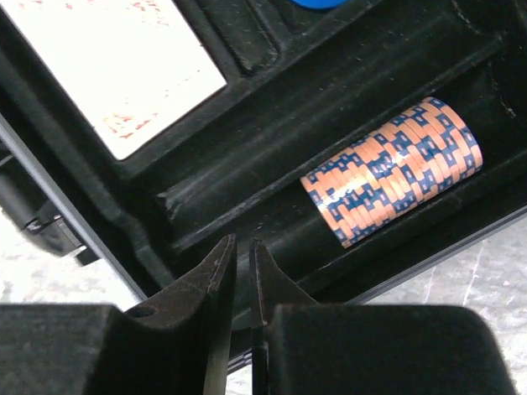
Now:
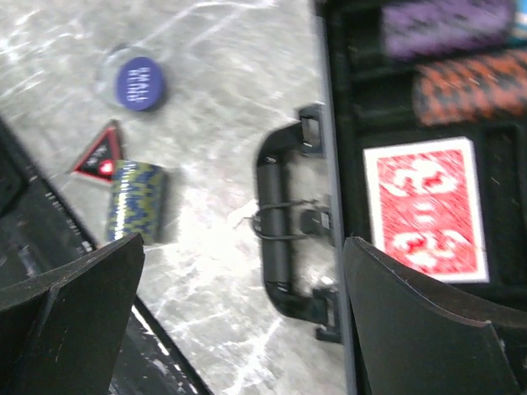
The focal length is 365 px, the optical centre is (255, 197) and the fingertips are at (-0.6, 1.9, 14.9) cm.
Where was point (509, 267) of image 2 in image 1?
[253, 50]
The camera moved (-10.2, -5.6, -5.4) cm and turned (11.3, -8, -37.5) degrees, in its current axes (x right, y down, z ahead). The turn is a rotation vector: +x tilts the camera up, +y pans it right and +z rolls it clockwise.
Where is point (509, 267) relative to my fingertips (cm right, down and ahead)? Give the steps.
In image 1: (253, 50)
Lens distortion: small
Without the rotation = (253, 50) rotated by (-11.3, 8, 37.5) degrees = (365, 165)
Disparity in x = 365 - 509 = -144 px
Pixels from centre = 365 - 255 = 110 px
Depth = (focal length · move right - pixels from centre · move ahead) / disparity = (365 · (-10.2) - 110 · (-5.4)) / (-144) = (-3723 - (-594)) / (-144) = -3129 / (-144) = 21.7 cm
Right of the camera ≈ 15.3 cm
Down from the camera ≈ 4.2 cm
Offset = (right, down, depth) - fingertips = (15.3, 4.2, 21.7) - (-0.6, 1.9, 14.9) = (15.9, 2.3, 6.8) cm
Between the fingers? no
